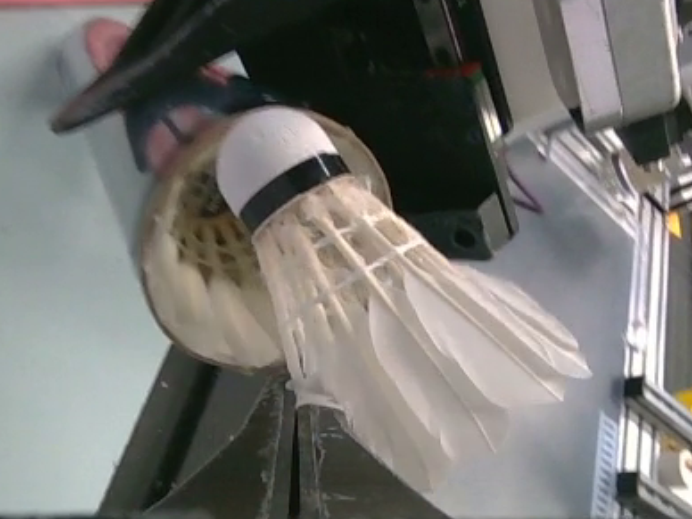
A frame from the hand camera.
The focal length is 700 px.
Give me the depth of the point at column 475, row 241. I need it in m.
0.23 m

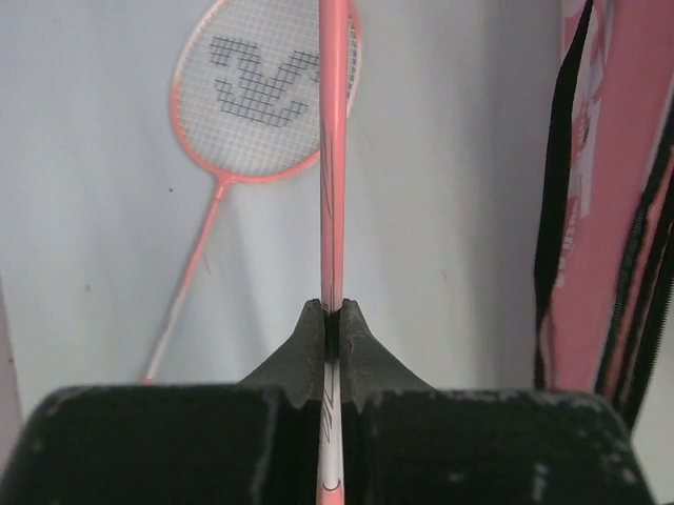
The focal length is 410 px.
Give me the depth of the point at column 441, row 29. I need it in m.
0.41 m

